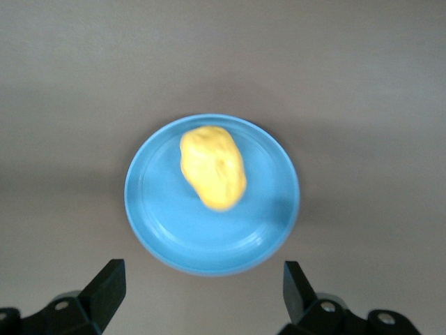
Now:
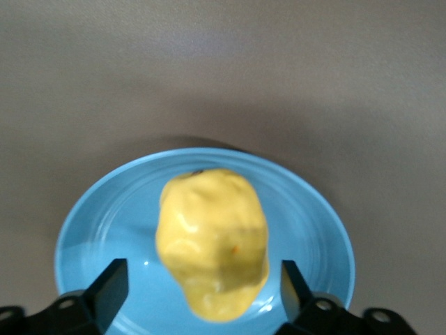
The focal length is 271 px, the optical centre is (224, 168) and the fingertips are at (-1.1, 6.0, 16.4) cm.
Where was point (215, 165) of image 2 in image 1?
[206, 125]
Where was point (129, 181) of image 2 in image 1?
[160, 142]
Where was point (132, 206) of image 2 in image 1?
[162, 159]
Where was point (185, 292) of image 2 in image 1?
[199, 193]
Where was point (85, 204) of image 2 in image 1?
[138, 159]
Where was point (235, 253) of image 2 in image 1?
[223, 165]
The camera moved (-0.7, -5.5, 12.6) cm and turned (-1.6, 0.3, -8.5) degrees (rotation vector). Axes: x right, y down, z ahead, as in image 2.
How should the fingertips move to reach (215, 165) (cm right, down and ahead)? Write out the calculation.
Same point in image 1: (206, 125)
Lens distortion: small
Corrected for the turn = (206, 125) rotated by (1.6, -0.3, 8.5) degrees = (212, 115)
Disparity in y = 115 - 165 = -50 px
Pixels from centre = 115 - 168 = -53 px
Depth = (focal length · move down - pixels from centre · move ahead) / disparity = (271 · (-5.5) - (-53) · 12.6) / (-50) = (-1490.5 - (-667.8)) / (-50) = -822.7 / (-50) = 16.5 cm
Right of the camera = (x - centre x) · depth / focal length = (215 - 224) · 16.5 / 271 = -0.5 cm
Down from the camera = (y - centre y) · depth / focal length = (165 - 168) · 16.5 / 271 = -0.2 cm
Offset = (right, down, depth) - fingertips = (-0.5, -0.2, 16.5) - (-1.1, 6.0, 16.4) = (0.6, -6.2, 0.1) cm
Would closing now pinch that exact spot? no
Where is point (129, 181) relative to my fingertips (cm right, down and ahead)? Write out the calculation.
Same point in image 1: (160, 142)
Lens distortion: small
Corrected for the turn = (160, 142) rotated by (1.6, -0.3, 8.5) degrees = (163, 125)
Disparity in y = 125 - 181 = -56 px
Pixels from centre = 125 - 168 = -43 px
Depth = (focal length · move down - pixels from centre · move ahead) / disparity = (271 · (-5.5) - (-43) · 12.6) / (-56) = (-1490.5 - (-541.8)) / (-56) = -948.7 / (-56) = 16.9 cm
Right of the camera = (x - centre x) · depth / focal length = (129 - 224) · 16.9 / 271 = -5.9 cm
Down from the camera = (y - centre y) · depth / focal length = (181 - 168) · 16.9 / 271 = 0.8 cm
Offset = (right, down, depth) - fingertips = (-5.9, 0.8, 16.9) - (-1.1, 6.0, 16.4) = (-4.8, -5.2, 0.5) cm
Would closing now pinch that exact spot? no
